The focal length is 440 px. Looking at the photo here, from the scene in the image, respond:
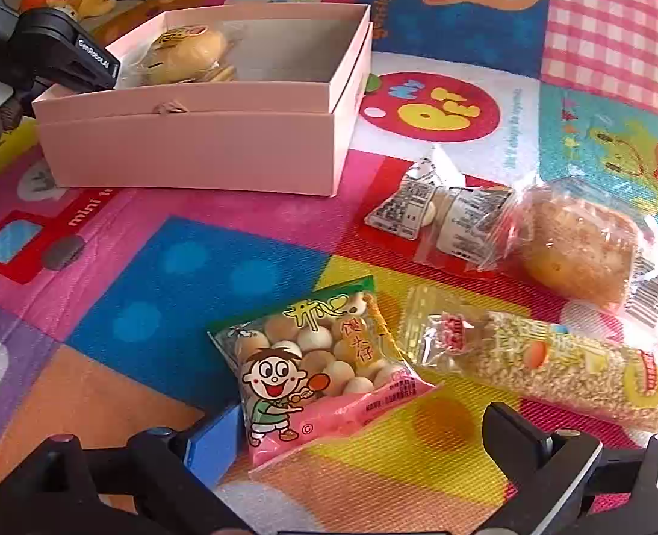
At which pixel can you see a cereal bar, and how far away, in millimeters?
(551, 365), 148 millimeters

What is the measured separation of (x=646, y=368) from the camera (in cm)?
13.8

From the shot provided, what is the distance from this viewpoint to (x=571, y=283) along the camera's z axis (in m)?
0.178

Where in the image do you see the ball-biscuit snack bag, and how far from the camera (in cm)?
[311,365], 13.6 cm

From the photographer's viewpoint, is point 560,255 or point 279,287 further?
point 279,287

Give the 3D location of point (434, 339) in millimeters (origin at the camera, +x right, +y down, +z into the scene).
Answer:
(42, 29, 176)

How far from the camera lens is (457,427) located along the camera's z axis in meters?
0.155

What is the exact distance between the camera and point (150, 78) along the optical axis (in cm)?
31.4

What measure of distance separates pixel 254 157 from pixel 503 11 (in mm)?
321

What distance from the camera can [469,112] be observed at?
33.3cm

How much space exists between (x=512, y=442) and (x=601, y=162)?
0.911 feet

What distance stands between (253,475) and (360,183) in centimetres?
17.5

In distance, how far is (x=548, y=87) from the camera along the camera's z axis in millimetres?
364

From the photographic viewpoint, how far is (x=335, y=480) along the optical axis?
0.468 feet

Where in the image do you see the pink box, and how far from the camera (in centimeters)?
[191, 148], 23.9 centimeters

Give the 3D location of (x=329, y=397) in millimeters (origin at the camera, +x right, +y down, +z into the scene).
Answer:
(0, 39, 131)

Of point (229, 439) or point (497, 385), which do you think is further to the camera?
point (497, 385)

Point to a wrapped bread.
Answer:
(575, 255)

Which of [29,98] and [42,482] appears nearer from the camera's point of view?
[42,482]

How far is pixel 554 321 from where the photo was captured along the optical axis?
0.189 meters

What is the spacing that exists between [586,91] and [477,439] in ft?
1.202
